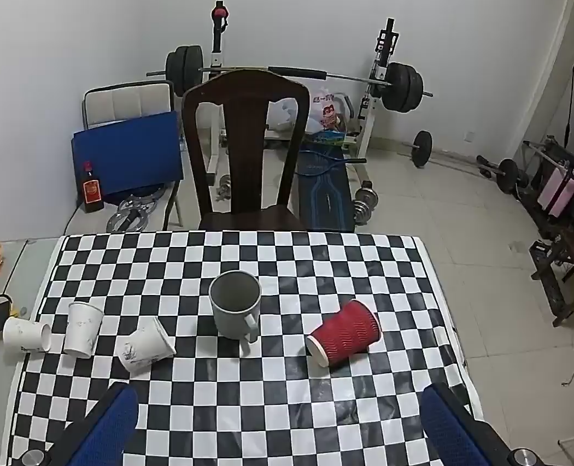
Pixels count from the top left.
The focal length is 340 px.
If I drew a straight line from point [129, 130] to point [499, 330], how long would it be?
(A) 3.9 meters
(B) 2.0 meters
(B)
Compared with point [347, 134], is point [266, 367] closer to the camera?
(A) No
(B) Yes
(B)
What's the straight distance from point [347, 134] over to point [343, 93]? Roughly is fine.
0.3 meters
Need depth of point [523, 220] from the camera.
(A) 1.1 meters
(B) 0.5 meters
(C) 0.3 meters
(D) 2.3 meters
(D)
Point [343, 93] and point [274, 313]: which one is nearer to the camera?
(A) point [274, 313]
(B) point [343, 93]
(A)
What is the true 3D distance from point [266, 367] to point [274, 313]? Roughly is fine.
0.1 meters
ok so point [129, 130] and point [499, 330], which one is further away from the camera in this shot
(A) point [499, 330]
(B) point [129, 130]
(A)
